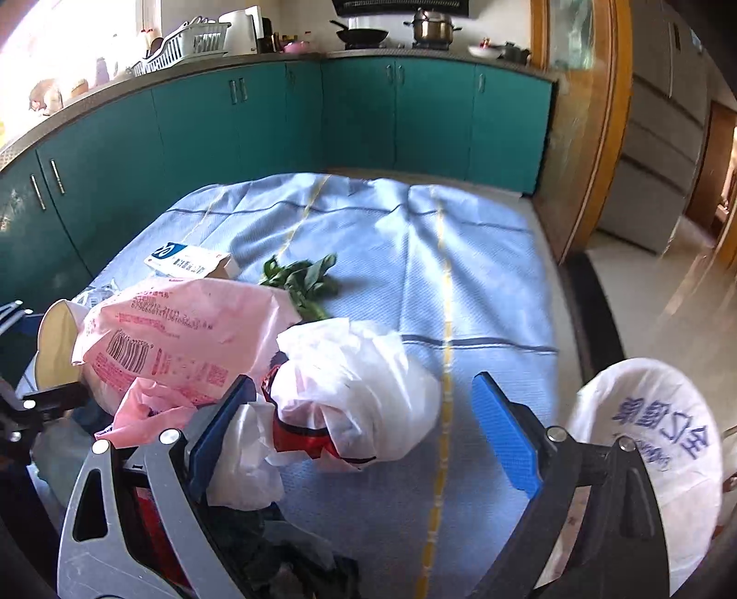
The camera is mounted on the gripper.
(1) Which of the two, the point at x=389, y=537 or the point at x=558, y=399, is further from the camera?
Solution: The point at x=558, y=399
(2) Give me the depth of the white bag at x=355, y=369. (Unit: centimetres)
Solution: 11cm
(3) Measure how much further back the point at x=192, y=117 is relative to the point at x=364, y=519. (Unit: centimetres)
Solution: 51cm
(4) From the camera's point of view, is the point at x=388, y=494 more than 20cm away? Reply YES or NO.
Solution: NO
